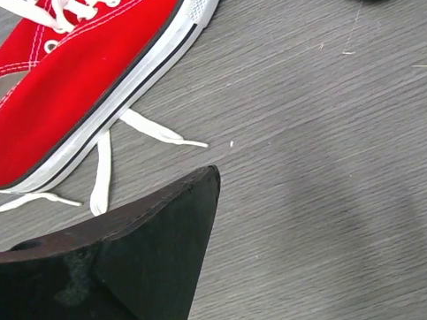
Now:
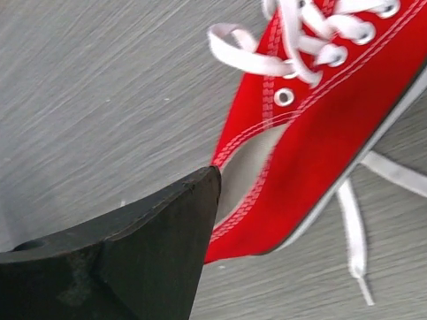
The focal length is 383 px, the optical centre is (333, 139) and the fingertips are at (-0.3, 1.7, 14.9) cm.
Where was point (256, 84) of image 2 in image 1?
[30, 31]
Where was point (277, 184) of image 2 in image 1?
[21, 110]
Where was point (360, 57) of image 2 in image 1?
[107, 16]
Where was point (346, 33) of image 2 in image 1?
out of view
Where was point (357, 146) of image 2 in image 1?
[104, 89]
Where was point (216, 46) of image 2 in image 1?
out of view
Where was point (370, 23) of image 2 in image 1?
out of view
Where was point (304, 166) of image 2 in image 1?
[51, 98]
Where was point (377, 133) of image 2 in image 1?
[122, 86]
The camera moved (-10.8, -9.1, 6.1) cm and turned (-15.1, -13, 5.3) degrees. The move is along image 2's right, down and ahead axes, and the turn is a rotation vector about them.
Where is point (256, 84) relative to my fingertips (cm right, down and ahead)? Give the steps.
Same point in image 1: (30, 31)
Lens distortion: small
Without the rotation = (30, 31) rotated by (15.1, 13, -5.3) degrees = (118, -39)
Disparity in x = 118 - 256 = -138 px
Pixels from centre = 118 - 333 = -215 px
Depth = (focal length × move right - pixels from centre × move ahead) / disparity = (383 × (-10.8) - (-215) × 6.1) / (-138) = (-4136.4 - (-1311.5)) / (-138) = -2824.9 / (-138) = 20.5 cm
Right of the camera = (x - centre x) × depth / focal length = (256 - 333) × 20.5 / 383 = -4.1 cm
Down from the camera = (y - centre y) × depth / focal length = (84 - 139) × 20.5 / 383 = -2.9 cm
From the fingertips = (right, down, depth) - fingertips = (-4.1, -2.9, 20.5) - (-0.3, 1.7, 14.9) = (-3.8, -4.6, 5.6) cm
Would the fingertips close on that exact spot? no
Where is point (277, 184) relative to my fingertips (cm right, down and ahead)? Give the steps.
Same point in image 1: (21, 110)
Lens distortion: small
Without the rotation = (21, 110) rotated by (15.1, 13, -5.3) degrees = (130, 39)
Disparity in x = 130 - 277 = -147 px
Pixels from centre = 130 - 333 = -203 px
Depth = (focal length × move right - pixels from centre × move ahead) / disparity = (383 × (-10.8) - (-203) × 6.1) / (-147) = (-4136.4 - (-1238.3)) / (-147) = -2898.1 / (-147) = 19.7 cm
Right of the camera = (x - centre x) × depth / focal length = (277 - 333) × 19.7 / 383 = -2.9 cm
Down from the camera = (y - centre y) × depth / focal length = (184 - 139) × 19.7 / 383 = 2.3 cm
From the fingertips = (right, down, depth) - fingertips = (-2.9, 2.3, 19.7) - (-0.3, 1.7, 14.9) = (-2.6, 0.6, 4.8) cm
Would the fingertips close on that exact spot? no
